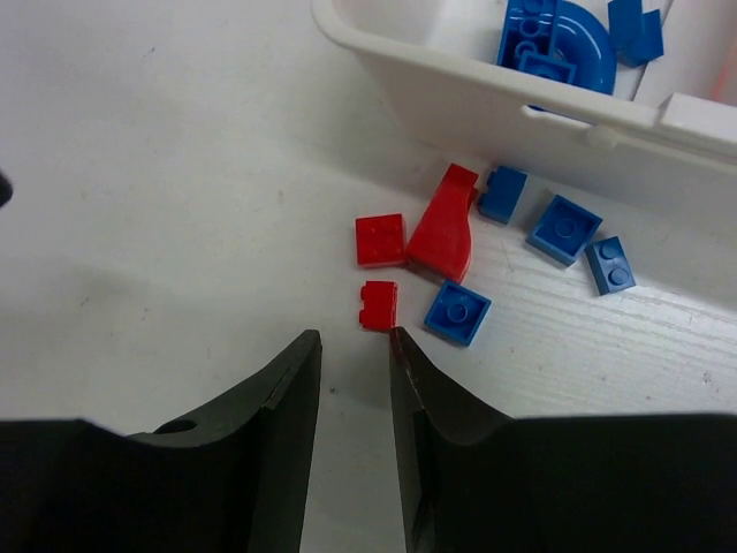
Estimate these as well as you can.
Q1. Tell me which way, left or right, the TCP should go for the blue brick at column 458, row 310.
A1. Right.

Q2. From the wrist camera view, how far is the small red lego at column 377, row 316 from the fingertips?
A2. Approx. 10mm.

